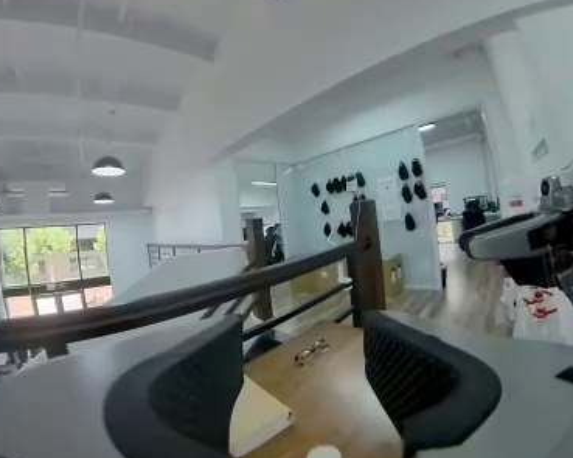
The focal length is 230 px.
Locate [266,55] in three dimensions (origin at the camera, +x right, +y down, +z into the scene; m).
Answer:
(-0.226, -1.722, 1.963)

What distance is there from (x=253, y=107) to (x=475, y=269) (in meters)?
4.14

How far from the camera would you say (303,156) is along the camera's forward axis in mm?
4243

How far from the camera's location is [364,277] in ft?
4.98

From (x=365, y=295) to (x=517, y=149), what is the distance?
242.5 centimetres

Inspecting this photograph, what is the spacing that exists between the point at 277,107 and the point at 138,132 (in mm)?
3985

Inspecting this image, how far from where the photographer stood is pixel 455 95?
7.525 feet

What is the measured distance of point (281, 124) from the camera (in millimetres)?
2147

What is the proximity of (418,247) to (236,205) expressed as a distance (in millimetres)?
2768

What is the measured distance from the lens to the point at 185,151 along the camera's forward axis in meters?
3.55

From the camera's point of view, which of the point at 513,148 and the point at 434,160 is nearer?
the point at 513,148

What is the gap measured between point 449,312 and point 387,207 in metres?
1.70

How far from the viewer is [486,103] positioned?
205.2 centimetres

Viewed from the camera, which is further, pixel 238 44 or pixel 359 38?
pixel 238 44

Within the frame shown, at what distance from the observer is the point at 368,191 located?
3.44 meters

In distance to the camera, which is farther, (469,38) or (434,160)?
(434,160)

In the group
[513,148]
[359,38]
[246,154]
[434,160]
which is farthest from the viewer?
[434,160]

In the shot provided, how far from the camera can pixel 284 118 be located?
6.575 feet

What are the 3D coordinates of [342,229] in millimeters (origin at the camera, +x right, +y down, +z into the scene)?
(922, 8, 3808)

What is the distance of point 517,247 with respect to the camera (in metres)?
0.16

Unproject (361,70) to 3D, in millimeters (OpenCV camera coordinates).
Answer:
(494, -1060, 1312)

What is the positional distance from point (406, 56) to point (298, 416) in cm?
180.9

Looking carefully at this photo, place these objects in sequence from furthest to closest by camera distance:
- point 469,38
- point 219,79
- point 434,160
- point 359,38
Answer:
point 434,160 > point 219,79 > point 359,38 > point 469,38
